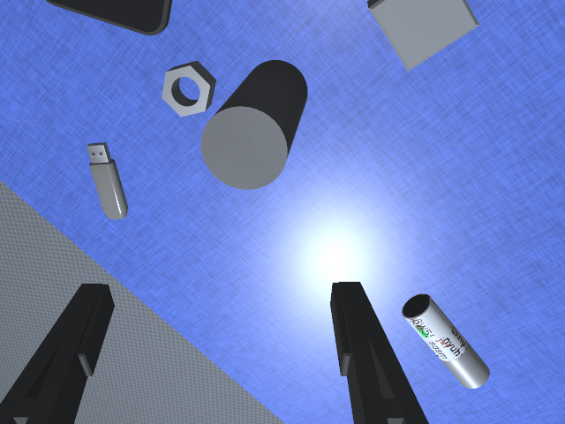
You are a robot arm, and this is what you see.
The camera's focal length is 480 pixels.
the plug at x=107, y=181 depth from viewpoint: 11.8 inches
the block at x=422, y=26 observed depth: 8.4 inches
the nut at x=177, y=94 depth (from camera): 10.6 inches
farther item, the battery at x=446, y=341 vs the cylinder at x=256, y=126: the battery
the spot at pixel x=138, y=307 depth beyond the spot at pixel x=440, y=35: 42.9 inches
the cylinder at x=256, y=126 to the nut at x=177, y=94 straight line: 4.0 inches
